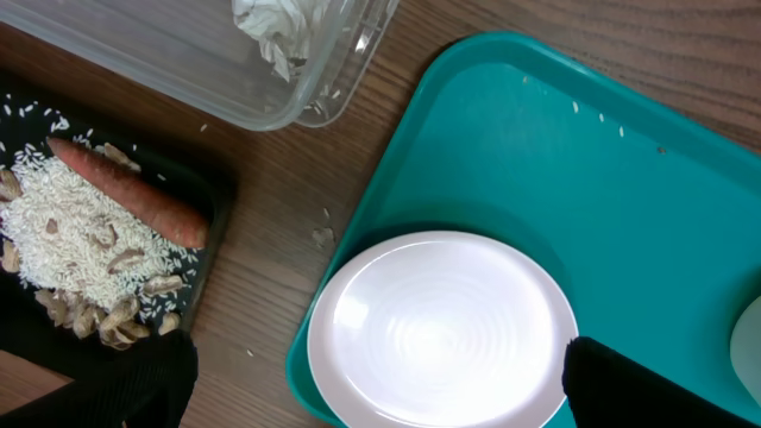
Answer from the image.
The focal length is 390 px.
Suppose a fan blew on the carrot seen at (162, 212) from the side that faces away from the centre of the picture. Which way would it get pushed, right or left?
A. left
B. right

B.

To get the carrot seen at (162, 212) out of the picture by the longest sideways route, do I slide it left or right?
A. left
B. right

B.

